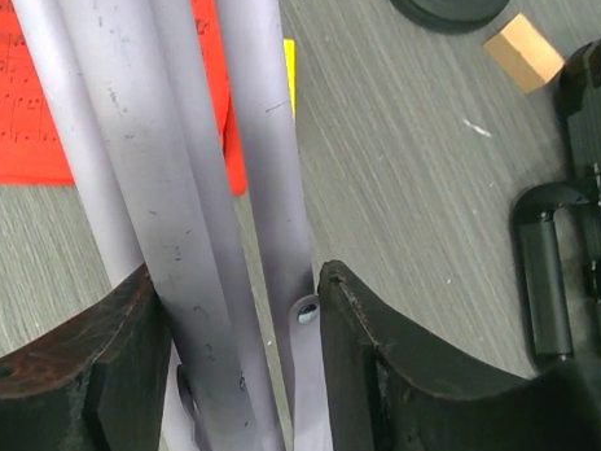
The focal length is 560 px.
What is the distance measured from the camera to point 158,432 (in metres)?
0.114

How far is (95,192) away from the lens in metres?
0.126

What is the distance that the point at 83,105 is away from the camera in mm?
119

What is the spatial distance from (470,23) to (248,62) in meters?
0.335

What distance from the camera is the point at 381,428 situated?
0.071 meters

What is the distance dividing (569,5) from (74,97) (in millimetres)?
446

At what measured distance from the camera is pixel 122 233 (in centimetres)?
13.1

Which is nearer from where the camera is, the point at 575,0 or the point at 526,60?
the point at 526,60

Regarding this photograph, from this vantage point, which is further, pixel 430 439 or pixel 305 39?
pixel 305 39

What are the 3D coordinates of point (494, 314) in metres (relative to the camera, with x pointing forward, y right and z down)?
(0.400, 0.133, 0.061)

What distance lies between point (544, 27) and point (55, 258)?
39.5cm

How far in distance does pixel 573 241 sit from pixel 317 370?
333 mm

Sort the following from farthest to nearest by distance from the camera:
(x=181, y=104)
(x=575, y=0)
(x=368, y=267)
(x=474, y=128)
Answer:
(x=575, y=0), (x=474, y=128), (x=368, y=267), (x=181, y=104)

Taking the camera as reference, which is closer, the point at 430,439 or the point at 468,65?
the point at 430,439

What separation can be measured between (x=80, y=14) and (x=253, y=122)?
0.048 m

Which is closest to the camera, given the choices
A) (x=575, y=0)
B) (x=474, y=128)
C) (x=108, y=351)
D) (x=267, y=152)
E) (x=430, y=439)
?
(x=430, y=439)

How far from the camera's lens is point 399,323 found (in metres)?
0.099

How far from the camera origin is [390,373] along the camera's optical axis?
0.241 feet

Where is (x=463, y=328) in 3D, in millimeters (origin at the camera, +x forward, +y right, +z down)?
(392, 109, 70)

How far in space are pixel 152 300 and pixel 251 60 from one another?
0.056 metres

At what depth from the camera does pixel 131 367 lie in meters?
0.087

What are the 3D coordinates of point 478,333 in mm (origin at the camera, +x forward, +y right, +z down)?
(395, 120, 73)

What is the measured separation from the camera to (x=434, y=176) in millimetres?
401
